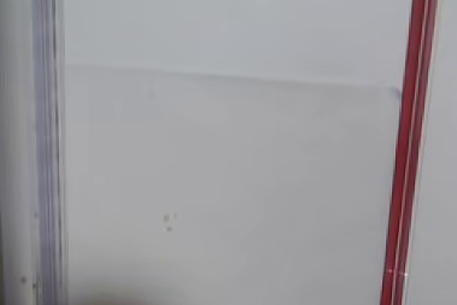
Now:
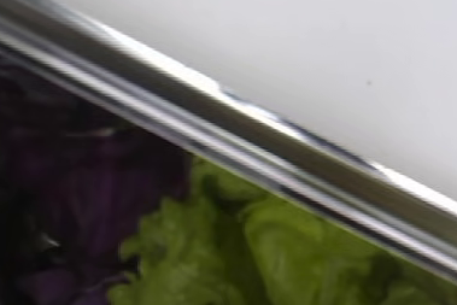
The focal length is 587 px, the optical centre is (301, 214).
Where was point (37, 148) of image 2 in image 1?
out of view
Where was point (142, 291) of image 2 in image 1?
out of view
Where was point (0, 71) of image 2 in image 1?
out of view
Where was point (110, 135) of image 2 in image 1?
out of view
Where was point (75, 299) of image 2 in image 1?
out of view
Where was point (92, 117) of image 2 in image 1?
out of view
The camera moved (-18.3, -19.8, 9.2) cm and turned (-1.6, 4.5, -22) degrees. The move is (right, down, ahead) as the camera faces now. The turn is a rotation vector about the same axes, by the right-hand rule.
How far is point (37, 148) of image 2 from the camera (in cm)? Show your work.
Match in image 1: out of view, so can't triangulate
Depth by eye ≈ 12.4 cm
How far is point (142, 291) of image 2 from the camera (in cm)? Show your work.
Match in image 1: out of view, so can't triangulate
Depth by eye ≈ 11.7 cm
